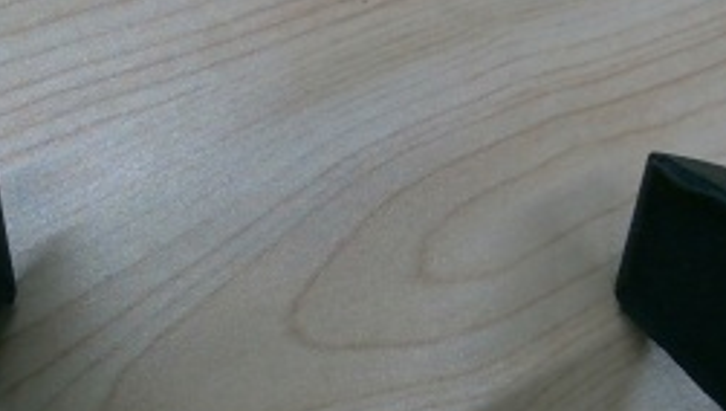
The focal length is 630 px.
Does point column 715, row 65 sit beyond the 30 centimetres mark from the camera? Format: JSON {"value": false}
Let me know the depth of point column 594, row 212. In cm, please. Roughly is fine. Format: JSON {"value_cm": 12}
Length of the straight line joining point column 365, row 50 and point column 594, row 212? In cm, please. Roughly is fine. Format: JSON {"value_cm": 5}
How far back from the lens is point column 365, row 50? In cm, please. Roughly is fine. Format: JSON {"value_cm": 13}
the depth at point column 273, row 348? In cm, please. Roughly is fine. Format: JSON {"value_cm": 10}
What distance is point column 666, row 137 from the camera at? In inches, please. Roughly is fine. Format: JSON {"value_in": 5}
